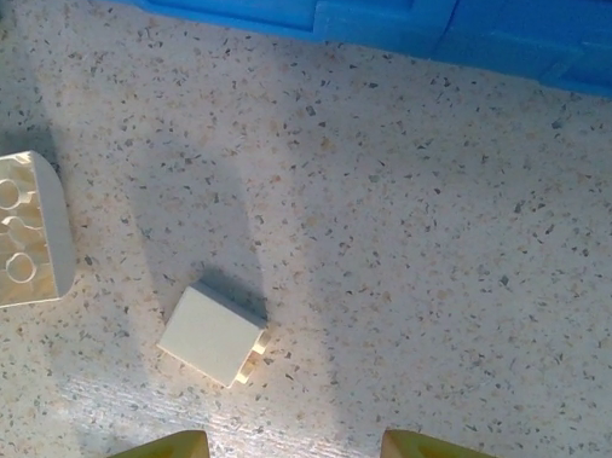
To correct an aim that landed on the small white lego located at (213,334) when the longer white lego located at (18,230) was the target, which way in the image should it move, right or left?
left
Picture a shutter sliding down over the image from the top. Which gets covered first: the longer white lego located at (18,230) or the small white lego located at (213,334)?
the longer white lego
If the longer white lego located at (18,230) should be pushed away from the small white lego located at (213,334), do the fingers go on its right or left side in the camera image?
right
